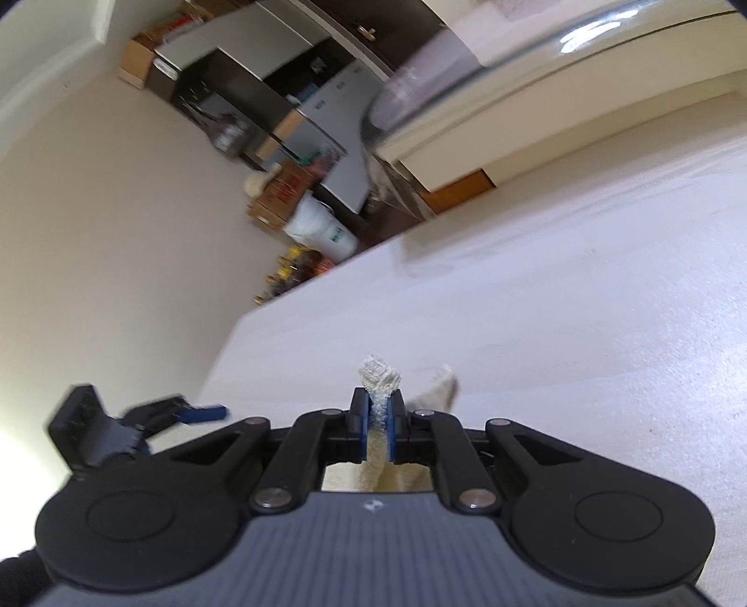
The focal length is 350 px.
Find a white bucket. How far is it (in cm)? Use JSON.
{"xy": [312, 226], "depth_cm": 200.0}
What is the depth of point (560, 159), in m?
0.197
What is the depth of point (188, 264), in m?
1.752
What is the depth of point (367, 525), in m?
0.049
